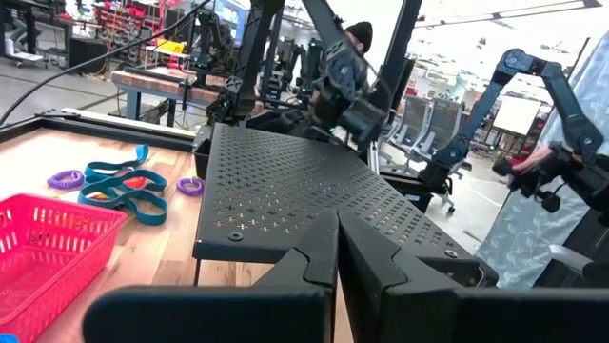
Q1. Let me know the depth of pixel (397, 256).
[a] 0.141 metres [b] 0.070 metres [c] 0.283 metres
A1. [b]

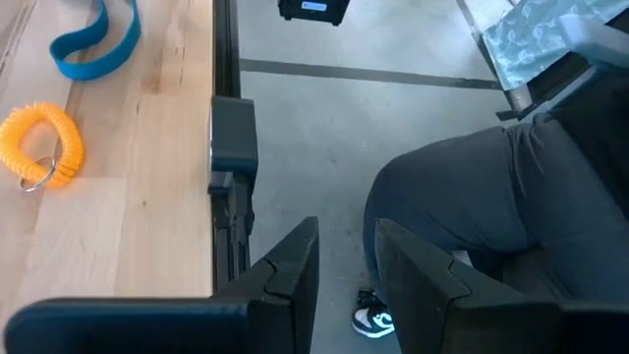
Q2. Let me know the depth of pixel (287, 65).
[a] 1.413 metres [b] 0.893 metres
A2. [a]

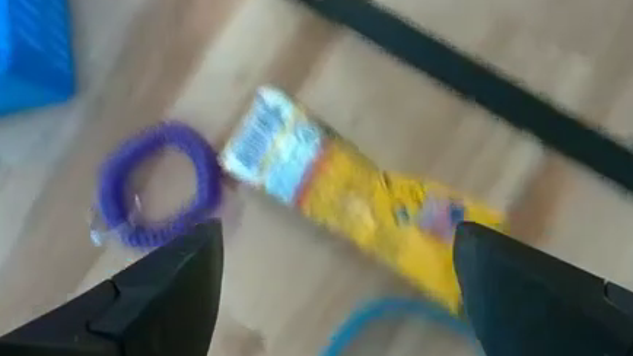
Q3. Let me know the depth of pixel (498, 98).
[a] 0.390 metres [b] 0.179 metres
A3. [b]

